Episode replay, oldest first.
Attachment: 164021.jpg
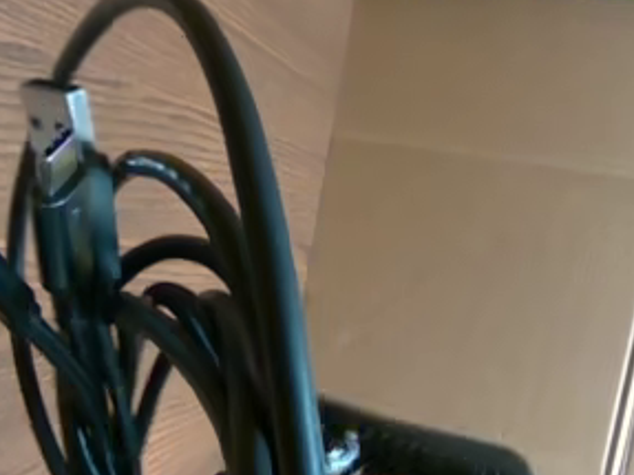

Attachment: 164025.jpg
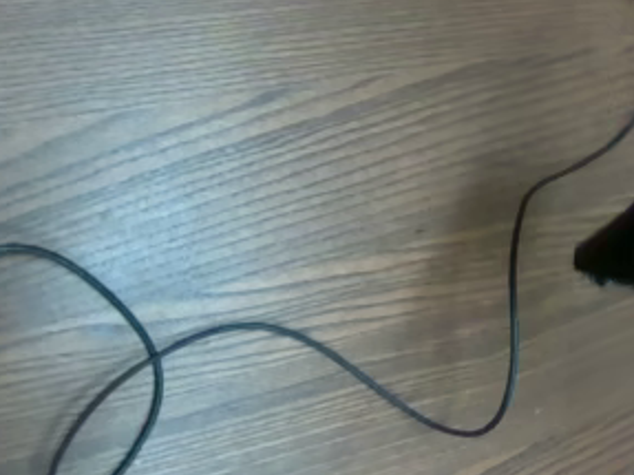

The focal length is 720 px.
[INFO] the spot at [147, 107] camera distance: 45.2 cm
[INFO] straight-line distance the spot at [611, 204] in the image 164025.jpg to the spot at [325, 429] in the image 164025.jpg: 28.9 cm
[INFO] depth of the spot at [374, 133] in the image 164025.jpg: 50.6 cm
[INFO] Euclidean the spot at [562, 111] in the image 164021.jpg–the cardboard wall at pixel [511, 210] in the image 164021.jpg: 13.8 cm
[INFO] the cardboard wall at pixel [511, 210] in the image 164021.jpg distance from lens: 93.3 cm
